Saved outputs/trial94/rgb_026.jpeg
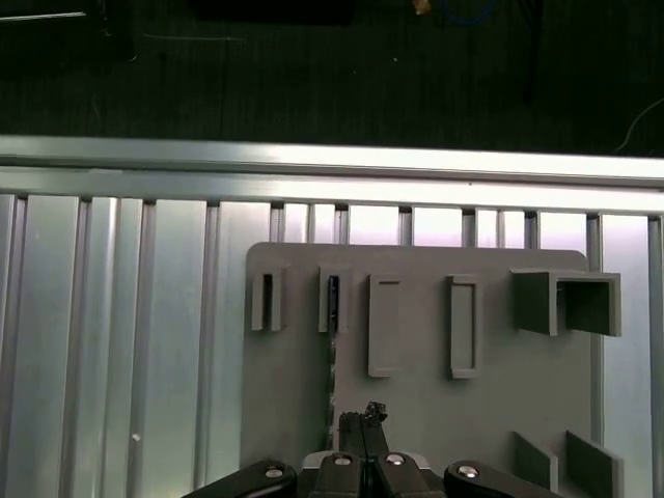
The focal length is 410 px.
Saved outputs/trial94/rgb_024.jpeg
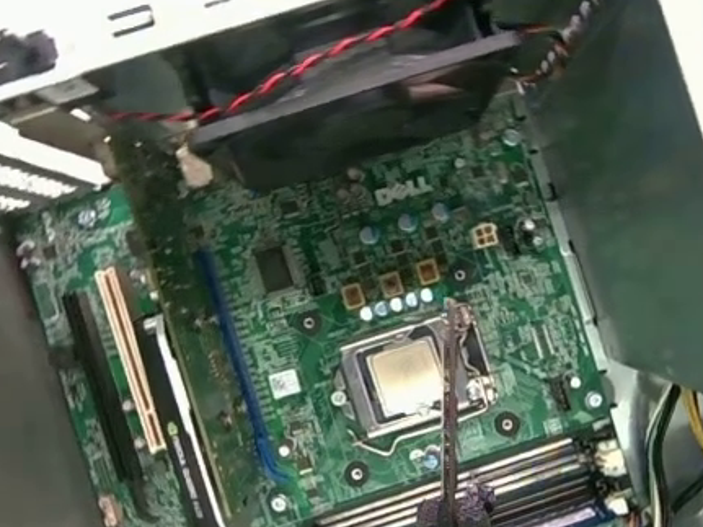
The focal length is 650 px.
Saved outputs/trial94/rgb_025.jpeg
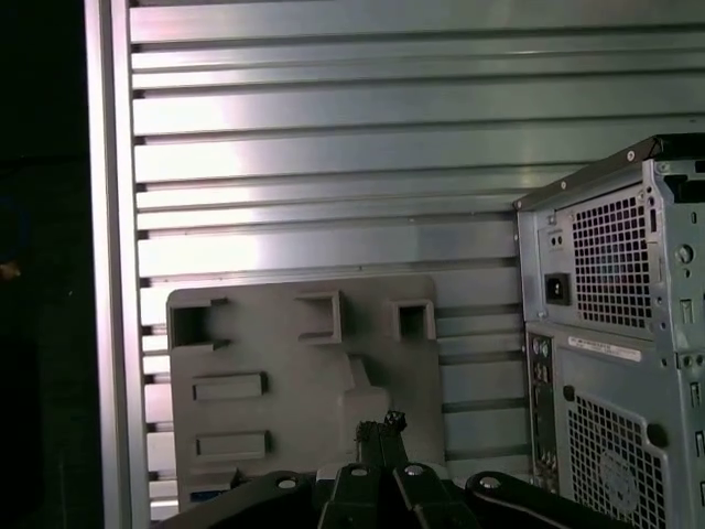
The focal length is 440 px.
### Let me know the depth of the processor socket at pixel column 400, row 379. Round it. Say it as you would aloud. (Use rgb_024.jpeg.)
Thirty centimetres

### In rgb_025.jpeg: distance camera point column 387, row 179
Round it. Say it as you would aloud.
Thirty-seven centimetres

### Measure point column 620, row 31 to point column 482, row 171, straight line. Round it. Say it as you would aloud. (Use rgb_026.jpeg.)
One hundred twenty-six centimetres

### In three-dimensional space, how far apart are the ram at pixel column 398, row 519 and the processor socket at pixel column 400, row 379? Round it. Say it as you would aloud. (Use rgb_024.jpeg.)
Seven centimetres

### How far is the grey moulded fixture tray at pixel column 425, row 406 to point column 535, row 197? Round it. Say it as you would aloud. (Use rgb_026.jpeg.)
Fifteen centimetres

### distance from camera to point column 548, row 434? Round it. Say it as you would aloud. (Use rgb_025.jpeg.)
Thirty-three centimetres

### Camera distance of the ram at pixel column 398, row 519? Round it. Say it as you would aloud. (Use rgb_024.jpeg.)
Thirty centimetres

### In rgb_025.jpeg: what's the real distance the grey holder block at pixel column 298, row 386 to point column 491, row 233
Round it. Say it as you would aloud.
Twenty centimetres

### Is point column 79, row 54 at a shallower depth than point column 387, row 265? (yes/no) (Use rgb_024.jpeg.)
Yes

